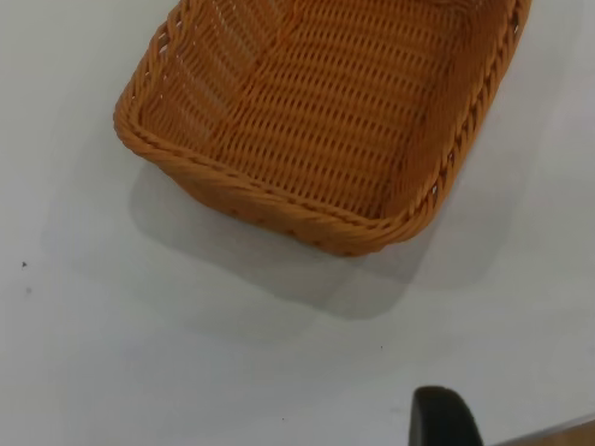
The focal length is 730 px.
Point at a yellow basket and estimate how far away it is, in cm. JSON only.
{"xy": [328, 109], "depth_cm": 53.9}
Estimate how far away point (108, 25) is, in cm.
60.7
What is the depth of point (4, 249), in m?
0.512
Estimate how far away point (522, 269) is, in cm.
48.9
